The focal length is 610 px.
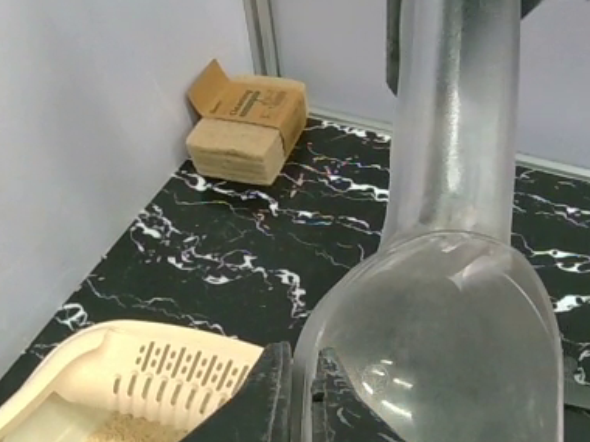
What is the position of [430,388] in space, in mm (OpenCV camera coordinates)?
(28, 35, 122)

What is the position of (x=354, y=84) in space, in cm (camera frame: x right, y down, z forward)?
(8.1, -18.2, 83.5)

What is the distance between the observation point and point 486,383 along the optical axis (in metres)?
0.12

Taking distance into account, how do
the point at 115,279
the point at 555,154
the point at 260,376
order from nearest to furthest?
the point at 260,376 → the point at 115,279 → the point at 555,154

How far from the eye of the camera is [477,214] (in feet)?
0.41

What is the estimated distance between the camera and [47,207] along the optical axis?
581 mm

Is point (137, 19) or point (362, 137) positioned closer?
point (137, 19)

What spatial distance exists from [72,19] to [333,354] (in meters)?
0.52

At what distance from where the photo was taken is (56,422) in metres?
0.47

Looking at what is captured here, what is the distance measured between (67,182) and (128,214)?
4.19 inches

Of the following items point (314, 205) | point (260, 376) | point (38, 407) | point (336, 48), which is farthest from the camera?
point (336, 48)

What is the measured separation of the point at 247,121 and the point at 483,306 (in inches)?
24.73

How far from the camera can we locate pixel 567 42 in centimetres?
67.2

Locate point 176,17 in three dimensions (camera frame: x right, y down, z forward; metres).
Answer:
(-0.130, -0.221, 0.689)

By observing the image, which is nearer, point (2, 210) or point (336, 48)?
point (2, 210)

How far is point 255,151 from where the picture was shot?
69.6cm

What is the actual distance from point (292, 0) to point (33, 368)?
0.53 m

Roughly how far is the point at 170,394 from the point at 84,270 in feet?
0.85

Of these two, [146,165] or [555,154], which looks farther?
[555,154]

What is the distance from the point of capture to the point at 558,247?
0.62 meters

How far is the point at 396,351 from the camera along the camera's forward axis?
122mm

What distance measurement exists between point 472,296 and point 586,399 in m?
0.45

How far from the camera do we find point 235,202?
712mm
